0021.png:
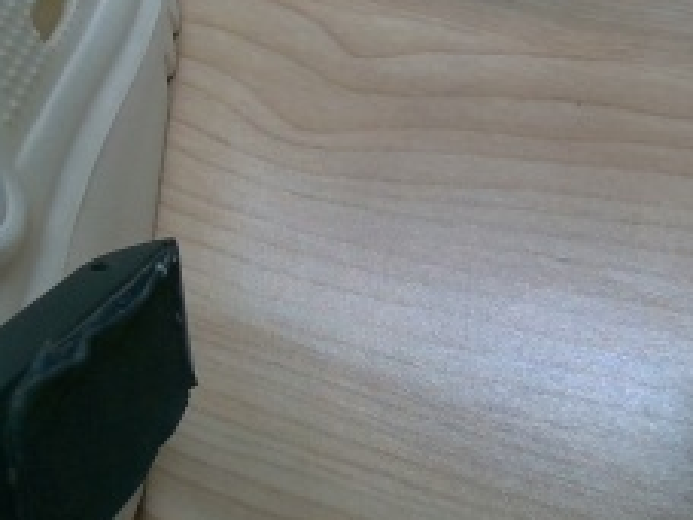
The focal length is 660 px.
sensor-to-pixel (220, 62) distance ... 18 cm.
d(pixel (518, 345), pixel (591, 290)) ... 2 cm.
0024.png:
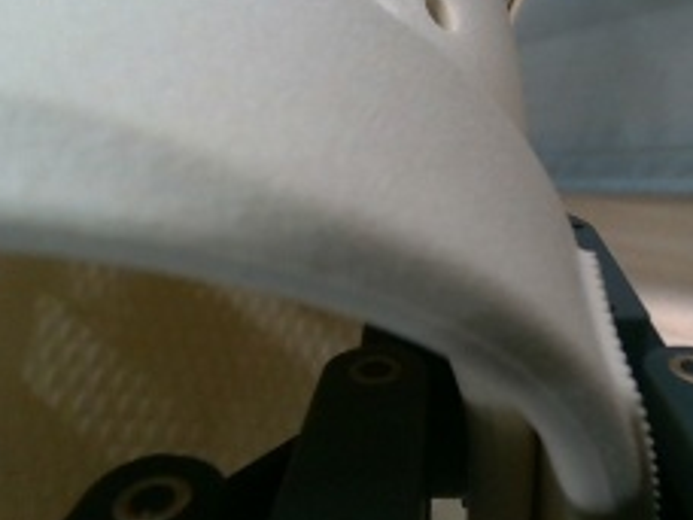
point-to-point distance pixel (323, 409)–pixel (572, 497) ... 3 cm.
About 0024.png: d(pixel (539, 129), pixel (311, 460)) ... 40 cm.
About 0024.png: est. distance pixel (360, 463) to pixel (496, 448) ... 2 cm.
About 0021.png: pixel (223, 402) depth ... 14 cm.
